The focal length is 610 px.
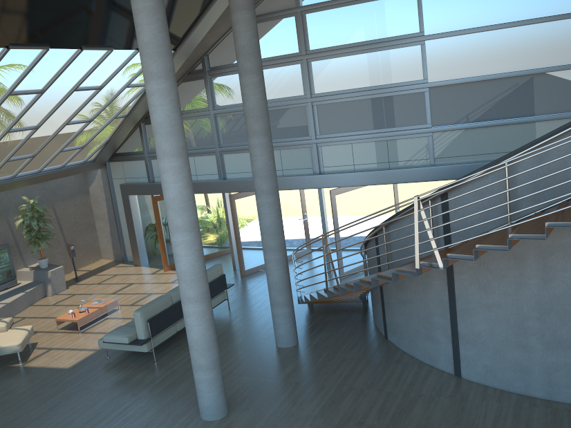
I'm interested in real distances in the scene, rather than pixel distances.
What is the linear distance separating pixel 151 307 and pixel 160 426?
100 inches

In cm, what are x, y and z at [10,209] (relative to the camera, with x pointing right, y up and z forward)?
(-688, 12, 1524)

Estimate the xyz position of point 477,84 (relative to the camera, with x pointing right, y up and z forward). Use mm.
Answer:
(3682, 2481, 11869)

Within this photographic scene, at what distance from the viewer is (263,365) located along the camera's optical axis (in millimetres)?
9457

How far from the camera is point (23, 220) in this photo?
1476cm

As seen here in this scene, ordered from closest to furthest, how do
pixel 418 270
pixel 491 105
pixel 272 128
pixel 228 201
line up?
pixel 418 270 → pixel 491 105 → pixel 272 128 → pixel 228 201

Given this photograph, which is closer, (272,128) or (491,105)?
(491,105)

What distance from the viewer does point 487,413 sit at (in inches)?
290

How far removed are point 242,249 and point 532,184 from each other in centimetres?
833

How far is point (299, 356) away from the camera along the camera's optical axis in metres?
9.62

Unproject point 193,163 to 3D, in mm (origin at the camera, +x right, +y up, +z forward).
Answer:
(-2248, 1237, 15024)

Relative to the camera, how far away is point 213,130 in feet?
47.3

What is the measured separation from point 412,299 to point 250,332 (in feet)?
10.8

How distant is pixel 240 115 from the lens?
1401cm

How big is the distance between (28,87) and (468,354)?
8253 millimetres

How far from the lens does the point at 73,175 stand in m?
17.2

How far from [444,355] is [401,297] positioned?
1.05 m

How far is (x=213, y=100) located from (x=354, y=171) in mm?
3836

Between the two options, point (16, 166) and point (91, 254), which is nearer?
point (16, 166)

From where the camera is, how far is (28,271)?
1514 cm

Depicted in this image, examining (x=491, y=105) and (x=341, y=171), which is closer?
(x=491, y=105)

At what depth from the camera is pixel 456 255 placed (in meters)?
6.52

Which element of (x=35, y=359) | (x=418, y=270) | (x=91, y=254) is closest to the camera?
(x=418, y=270)
